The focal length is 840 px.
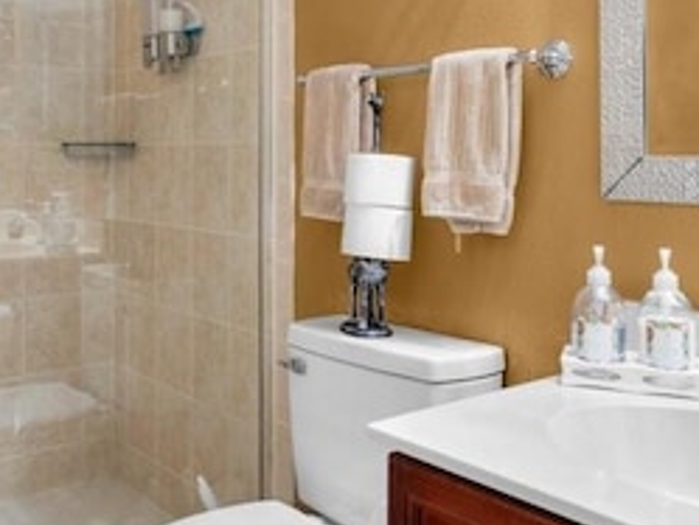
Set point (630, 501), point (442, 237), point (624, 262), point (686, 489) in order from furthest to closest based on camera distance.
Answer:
point (442, 237) → point (624, 262) → point (686, 489) → point (630, 501)

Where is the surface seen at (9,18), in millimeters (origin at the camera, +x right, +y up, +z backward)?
(-862, 618, -1983)

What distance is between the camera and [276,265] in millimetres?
2094

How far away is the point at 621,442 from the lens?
1.19 m

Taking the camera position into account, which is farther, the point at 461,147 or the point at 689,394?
the point at 461,147

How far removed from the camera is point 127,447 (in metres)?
2.33

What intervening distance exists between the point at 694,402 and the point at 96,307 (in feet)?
5.17

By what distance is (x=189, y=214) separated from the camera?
7.19 ft

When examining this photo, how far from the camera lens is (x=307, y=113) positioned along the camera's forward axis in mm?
1843

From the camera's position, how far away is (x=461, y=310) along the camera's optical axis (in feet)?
5.43

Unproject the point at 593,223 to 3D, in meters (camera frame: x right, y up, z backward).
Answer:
(0.39, 0.07, -1.42)

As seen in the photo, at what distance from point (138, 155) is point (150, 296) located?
1.26ft

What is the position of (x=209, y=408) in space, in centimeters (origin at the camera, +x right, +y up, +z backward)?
(-38, -38, -223)

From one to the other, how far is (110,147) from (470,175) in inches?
44.6

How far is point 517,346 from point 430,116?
17.4 inches

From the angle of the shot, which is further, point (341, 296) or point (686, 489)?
point (341, 296)

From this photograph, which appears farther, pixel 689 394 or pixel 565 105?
pixel 565 105

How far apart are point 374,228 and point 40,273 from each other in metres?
1.05

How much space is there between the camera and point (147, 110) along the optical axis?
2.21m

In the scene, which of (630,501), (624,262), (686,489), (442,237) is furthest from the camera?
(442,237)

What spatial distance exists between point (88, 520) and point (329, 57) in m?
1.37

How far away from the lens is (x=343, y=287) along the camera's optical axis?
75.7 inches

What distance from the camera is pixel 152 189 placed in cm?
223
